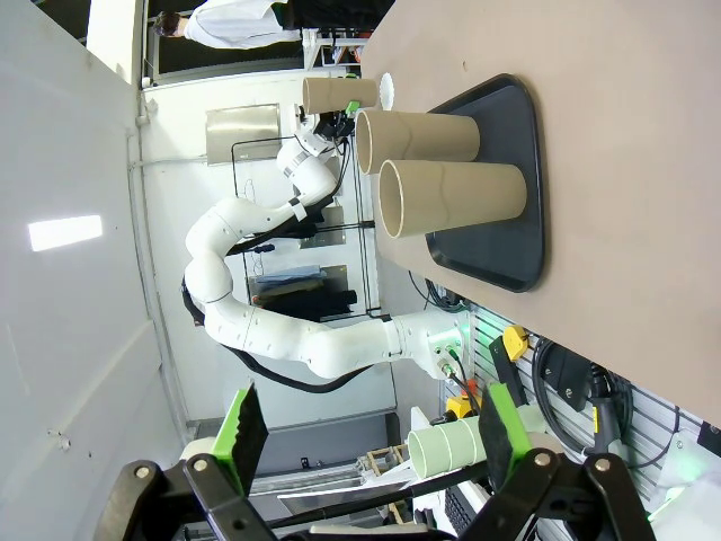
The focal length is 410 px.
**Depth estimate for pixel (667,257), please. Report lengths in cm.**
26.1 cm

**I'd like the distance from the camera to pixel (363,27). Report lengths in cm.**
230.6 cm

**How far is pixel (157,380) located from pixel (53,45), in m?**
3.229 m

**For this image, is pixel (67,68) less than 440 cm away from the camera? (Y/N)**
Y

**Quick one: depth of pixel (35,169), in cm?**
192.2 cm

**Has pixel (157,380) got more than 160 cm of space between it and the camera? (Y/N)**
Y

